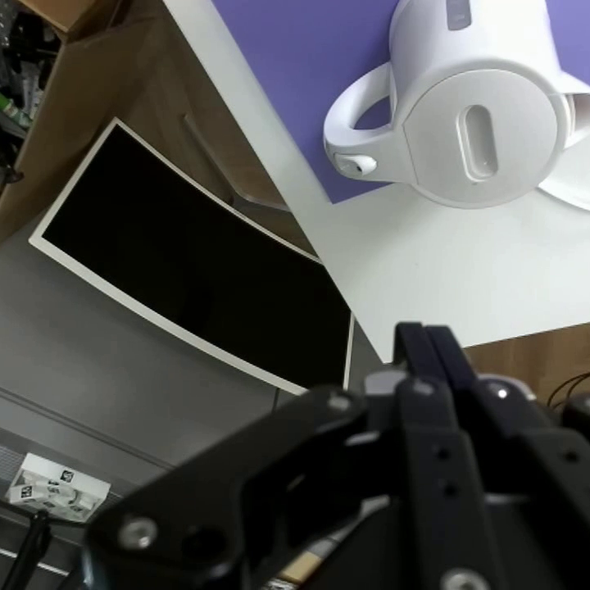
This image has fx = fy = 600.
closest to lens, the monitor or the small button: the small button
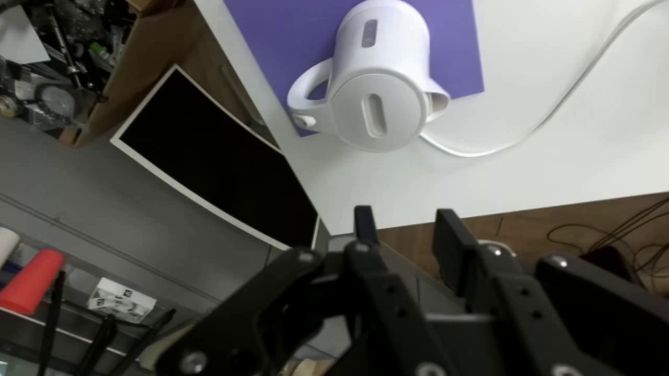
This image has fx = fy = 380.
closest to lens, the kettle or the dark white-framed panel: the kettle
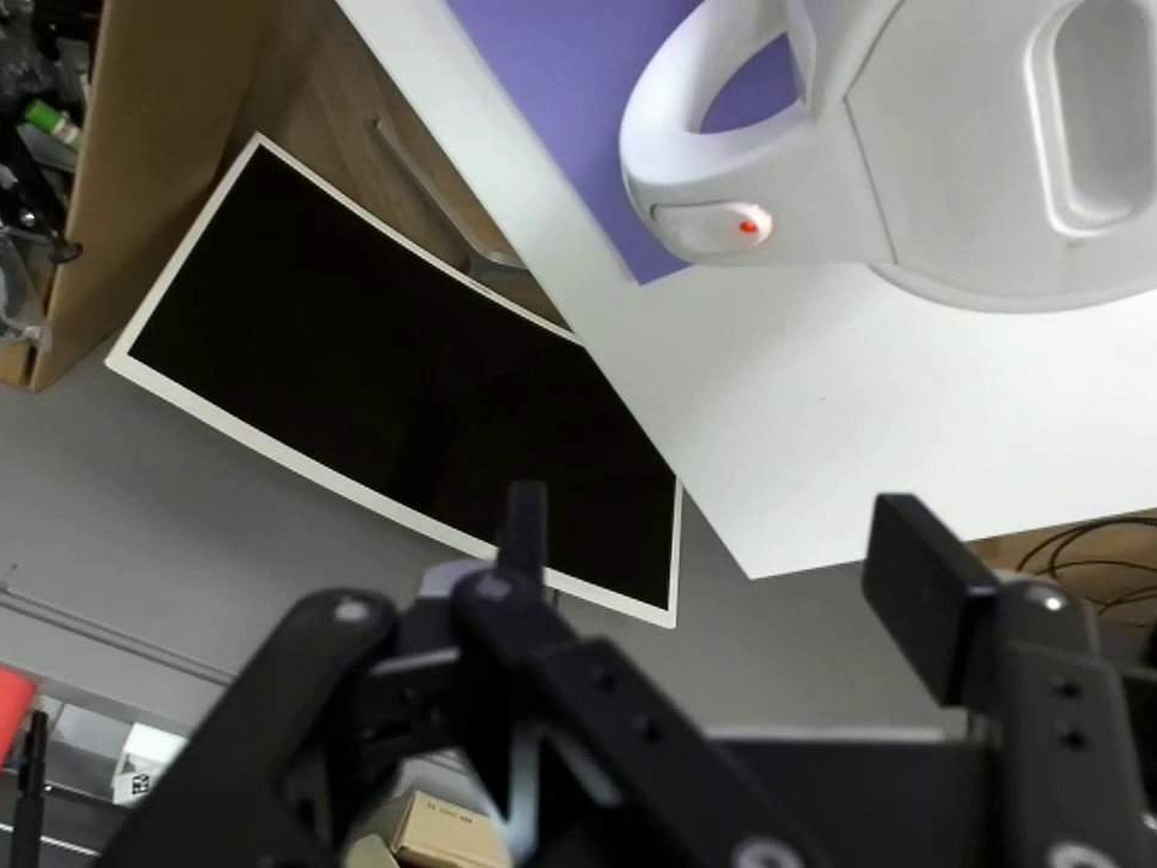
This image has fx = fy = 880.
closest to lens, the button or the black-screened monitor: the button
